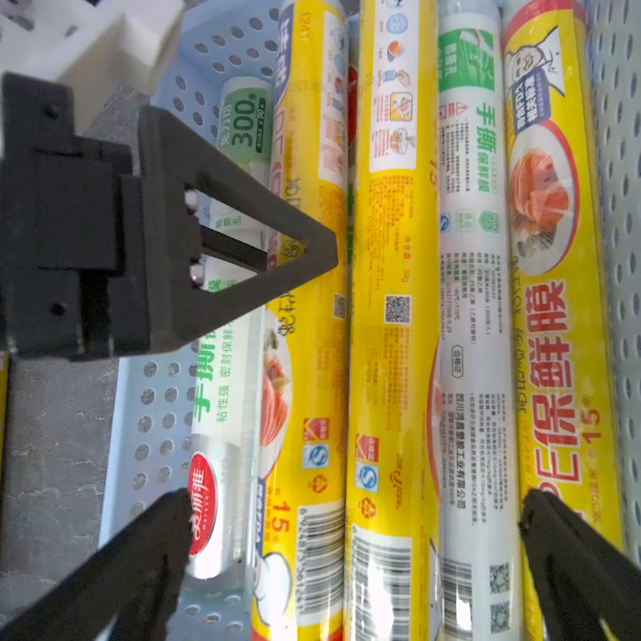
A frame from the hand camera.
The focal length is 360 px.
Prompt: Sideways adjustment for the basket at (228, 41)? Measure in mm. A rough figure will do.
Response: Around 82 millimetres left.

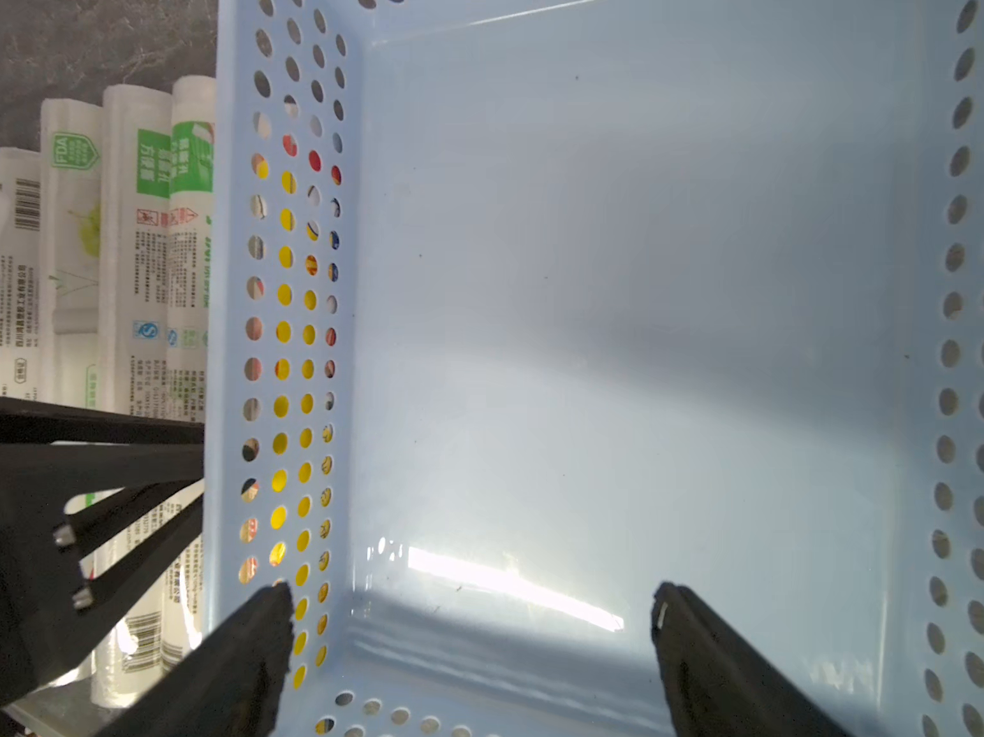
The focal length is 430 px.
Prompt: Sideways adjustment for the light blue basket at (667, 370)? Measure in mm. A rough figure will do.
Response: Around 84 millimetres right.

